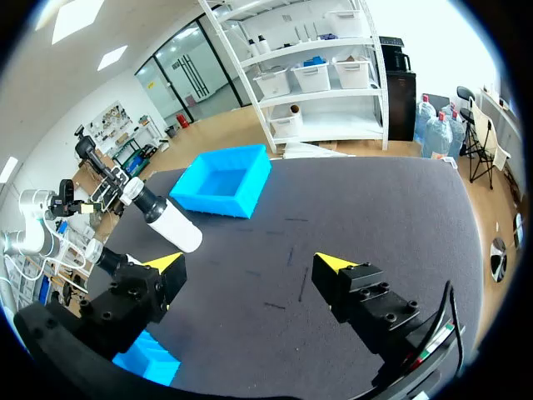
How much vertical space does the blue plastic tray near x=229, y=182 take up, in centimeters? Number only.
7.0
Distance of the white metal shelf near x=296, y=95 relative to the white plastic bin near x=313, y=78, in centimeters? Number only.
21.1
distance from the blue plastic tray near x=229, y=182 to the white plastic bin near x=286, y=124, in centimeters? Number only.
124.1
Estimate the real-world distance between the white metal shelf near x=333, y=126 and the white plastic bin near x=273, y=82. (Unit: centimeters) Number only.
70.8
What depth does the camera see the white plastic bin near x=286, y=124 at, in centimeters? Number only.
150.4
